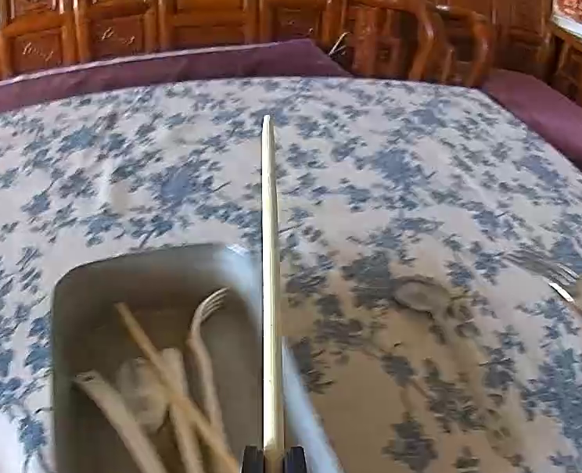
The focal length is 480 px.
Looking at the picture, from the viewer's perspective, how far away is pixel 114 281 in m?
0.289

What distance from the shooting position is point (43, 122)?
573 millimetres

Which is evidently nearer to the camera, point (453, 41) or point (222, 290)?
point (222, 290)

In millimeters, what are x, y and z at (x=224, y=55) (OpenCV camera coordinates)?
(-163, -472, 1168)

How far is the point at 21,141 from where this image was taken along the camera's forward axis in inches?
20.91

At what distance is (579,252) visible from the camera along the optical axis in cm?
44.7

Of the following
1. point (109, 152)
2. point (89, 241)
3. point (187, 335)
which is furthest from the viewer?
point (109, 152)

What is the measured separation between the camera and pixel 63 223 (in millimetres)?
394

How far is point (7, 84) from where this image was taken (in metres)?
1.044

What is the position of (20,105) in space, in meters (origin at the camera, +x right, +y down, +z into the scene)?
(-0.586, -0.323, 0.928)

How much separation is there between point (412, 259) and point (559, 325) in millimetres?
139

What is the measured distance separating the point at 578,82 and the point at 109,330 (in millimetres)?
1611

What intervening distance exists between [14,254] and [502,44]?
5.264 ft

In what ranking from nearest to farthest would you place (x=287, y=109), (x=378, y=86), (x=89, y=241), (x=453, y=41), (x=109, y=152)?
(x=89, y=241) < (x=109, y=152) < (x=287, y=109) < (x=378, y=86) < (x=453, y=41)

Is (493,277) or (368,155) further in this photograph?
(368,155)

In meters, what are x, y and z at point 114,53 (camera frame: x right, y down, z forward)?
(-0.462, -0.518, 1.185)

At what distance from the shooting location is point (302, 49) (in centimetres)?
123.8

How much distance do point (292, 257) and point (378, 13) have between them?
84.1 cm

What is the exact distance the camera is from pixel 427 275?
0.382m

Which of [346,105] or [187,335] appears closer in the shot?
[187,335]

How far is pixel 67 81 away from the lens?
1.028m

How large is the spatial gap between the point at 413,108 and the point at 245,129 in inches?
10.81

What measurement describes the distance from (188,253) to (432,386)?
180 mm
